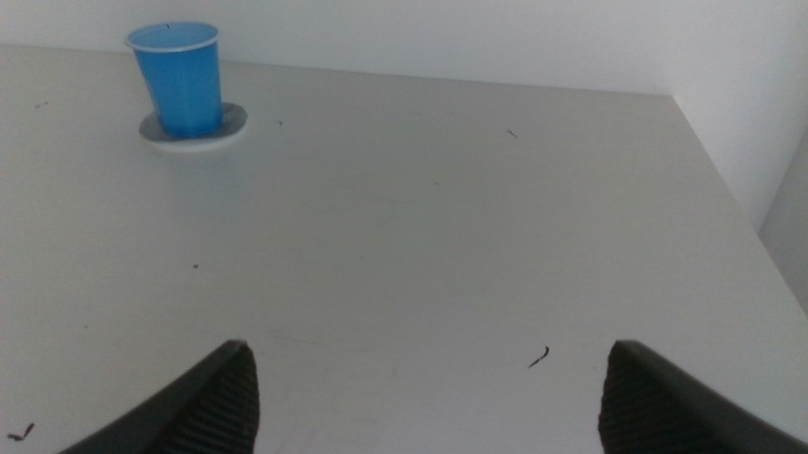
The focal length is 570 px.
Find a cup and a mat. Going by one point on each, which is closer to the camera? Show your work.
Cup: pixel (179, 76), depth ≈ 45.0 cm
Mat: pixel (234, 121), depth ≈ 51.5 cm
Depths: 45.0 < 51.5
Answer: cup
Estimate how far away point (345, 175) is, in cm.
44.7
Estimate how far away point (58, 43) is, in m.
0.681
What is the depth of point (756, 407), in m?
0.271
